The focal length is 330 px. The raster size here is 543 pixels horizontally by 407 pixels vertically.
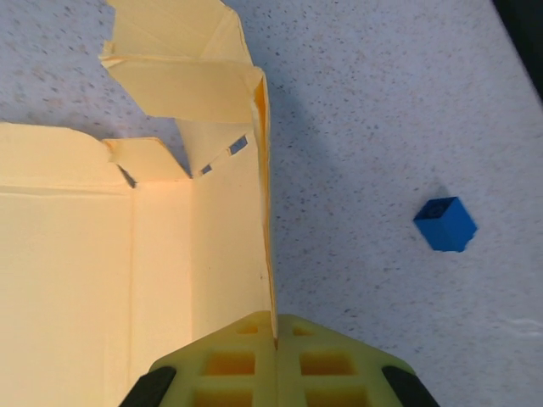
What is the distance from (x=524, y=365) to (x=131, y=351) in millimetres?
403

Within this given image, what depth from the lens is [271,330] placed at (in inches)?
3.14

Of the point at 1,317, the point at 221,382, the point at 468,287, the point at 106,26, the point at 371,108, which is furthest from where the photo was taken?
the point at 468,287

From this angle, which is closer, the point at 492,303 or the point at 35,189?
the point at 35,189

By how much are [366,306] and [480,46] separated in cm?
32.9

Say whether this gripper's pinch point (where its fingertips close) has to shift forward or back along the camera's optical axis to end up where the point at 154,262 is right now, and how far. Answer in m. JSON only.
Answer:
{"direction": "forward", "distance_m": 0.115}

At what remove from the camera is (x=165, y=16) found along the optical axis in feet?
0.405

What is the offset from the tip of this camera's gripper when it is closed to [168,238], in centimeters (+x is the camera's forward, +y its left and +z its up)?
(11.9, 6.8, 1.4)

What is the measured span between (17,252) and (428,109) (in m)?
0.358

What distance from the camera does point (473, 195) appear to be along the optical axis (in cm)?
35.0

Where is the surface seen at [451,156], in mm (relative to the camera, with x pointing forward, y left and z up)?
(343, -186, 52)

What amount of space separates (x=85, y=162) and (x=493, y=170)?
0.397 metres

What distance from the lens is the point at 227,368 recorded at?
7.3cm

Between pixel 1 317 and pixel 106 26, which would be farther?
pixel 106 26

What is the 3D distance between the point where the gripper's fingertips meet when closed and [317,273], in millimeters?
178

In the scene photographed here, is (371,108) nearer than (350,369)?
No

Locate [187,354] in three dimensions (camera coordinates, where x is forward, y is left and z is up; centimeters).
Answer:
(6.9, 1.8, -3.1)

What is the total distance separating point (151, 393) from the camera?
0.183ft

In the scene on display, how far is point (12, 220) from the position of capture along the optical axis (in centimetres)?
18.4

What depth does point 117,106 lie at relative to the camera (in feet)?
0.716

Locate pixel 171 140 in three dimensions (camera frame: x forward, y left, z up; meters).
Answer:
(0.231, 0.070, 0.046)

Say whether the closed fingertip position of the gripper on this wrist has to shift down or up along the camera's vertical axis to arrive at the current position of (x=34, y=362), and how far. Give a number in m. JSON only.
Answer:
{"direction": "down", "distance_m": 0.051}

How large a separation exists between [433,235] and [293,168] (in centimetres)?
14.8

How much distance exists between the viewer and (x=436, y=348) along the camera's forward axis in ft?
1.018

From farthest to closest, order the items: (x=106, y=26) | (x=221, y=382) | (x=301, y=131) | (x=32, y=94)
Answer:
(x=301, y=131), (x=106, y=26), (x=32, y=94), (x=221, y=382)

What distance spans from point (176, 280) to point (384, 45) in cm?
28.6

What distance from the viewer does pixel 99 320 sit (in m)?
0.194
